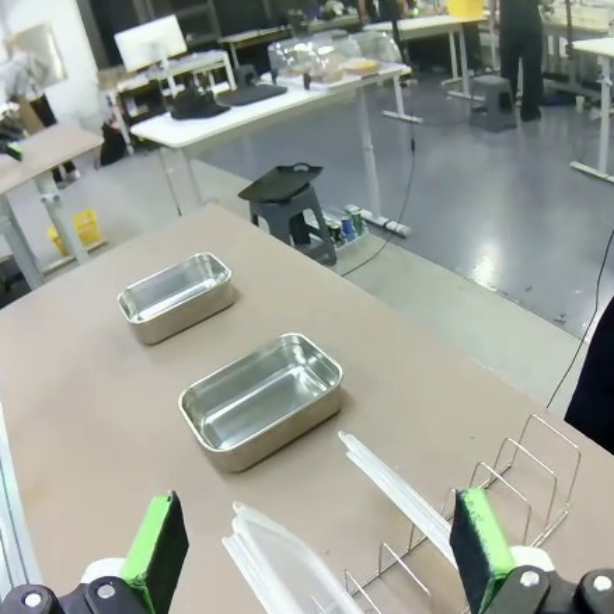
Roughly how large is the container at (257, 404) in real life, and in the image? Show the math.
Physical size ~ 19.1 cm
Edge pixels: (198, 439), (334, 360)
Size in the image = sqrt((334 - 198)**2 + (439 - 360)**2) = 157 px
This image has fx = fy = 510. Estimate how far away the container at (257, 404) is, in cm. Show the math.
Depth = focal length * physical size / size in the image = 510 * 19.1 / 157 = 62.0 cm
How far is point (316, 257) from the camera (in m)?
2.548
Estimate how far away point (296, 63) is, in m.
1.970
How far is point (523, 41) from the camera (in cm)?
343.6
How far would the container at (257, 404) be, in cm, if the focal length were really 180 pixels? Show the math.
Depth = focal length * physical size / size in the image = 180 * 19.1 / 157 = 21.9 cm
